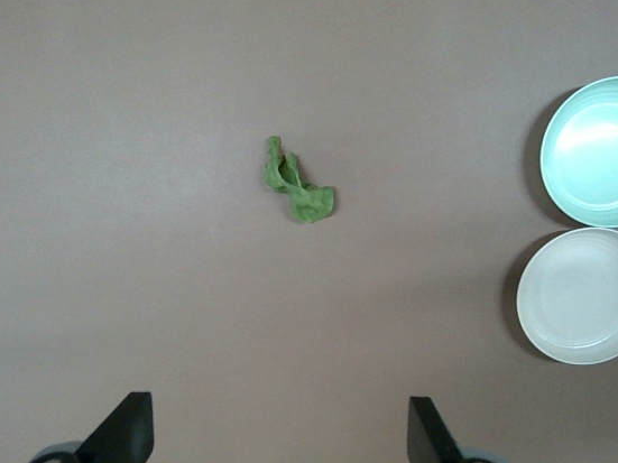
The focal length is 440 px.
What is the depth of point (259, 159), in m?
0.611
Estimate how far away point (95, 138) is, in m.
0.610
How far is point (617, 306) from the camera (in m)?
0.620
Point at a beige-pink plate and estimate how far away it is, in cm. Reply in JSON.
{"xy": [588, 296], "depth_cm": 62.0}
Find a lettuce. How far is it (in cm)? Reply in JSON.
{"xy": [312, 203], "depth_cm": 58.3}
